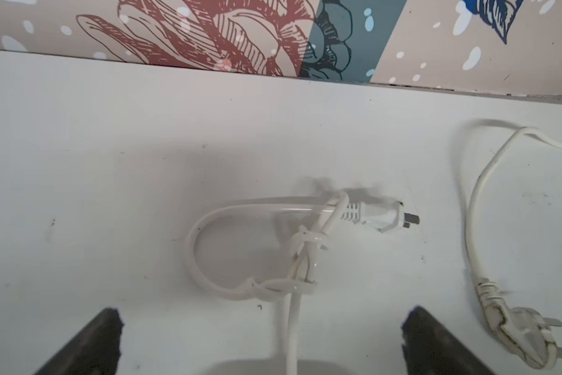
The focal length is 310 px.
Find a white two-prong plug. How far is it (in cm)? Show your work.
Pixel: (517, 325)
Edges: (508, 349), (531, 309)
Size in pixels = sqrt((531 - 508)**2 + (349 - 309)**2) = 46 px
Real size ~ 2.9 cm
Depth = focal length * real size / size in pixels = 310 * 2.9 / 46 = 19.5 cm
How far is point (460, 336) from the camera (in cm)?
21.4
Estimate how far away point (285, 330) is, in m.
0.197
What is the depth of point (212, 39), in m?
0.311
